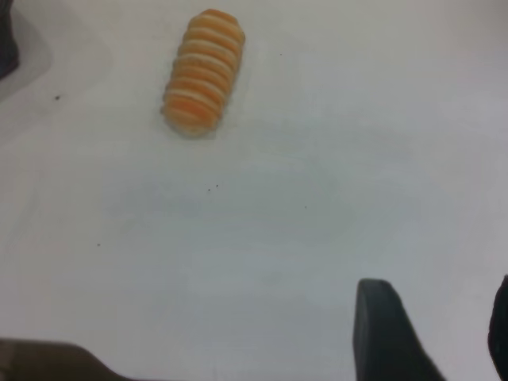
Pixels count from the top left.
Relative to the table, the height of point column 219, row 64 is 3.9 cm.
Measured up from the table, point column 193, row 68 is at 4.2 cm.
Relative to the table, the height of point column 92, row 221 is 0.0 cm.
